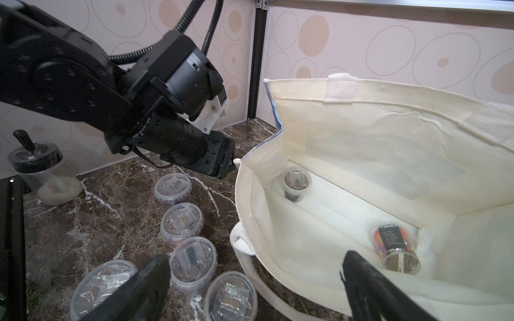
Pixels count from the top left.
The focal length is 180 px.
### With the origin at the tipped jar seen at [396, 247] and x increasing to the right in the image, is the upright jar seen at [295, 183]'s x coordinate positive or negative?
negative

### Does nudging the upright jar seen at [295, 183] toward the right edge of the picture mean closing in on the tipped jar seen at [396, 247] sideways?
yes

